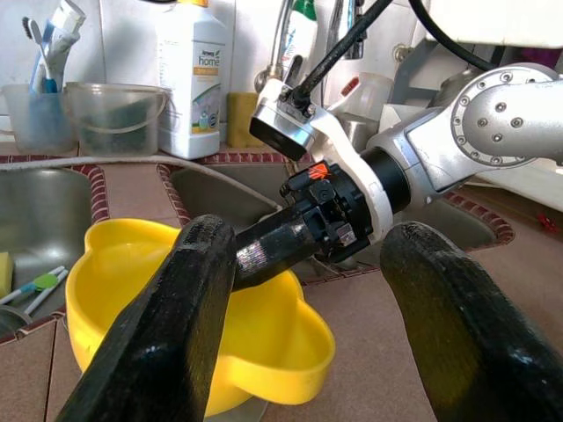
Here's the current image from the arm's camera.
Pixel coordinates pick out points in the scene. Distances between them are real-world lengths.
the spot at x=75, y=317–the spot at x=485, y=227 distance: 51.7 centimeters
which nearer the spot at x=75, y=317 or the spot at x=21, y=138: The spot at x=75, y=317
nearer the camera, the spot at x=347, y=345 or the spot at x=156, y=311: The spot at x=156, y=311
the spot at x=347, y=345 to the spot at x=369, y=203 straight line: 9.5 centimeters
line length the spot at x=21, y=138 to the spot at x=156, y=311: 51.7 centimeters
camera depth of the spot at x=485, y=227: 50.1 centimeters
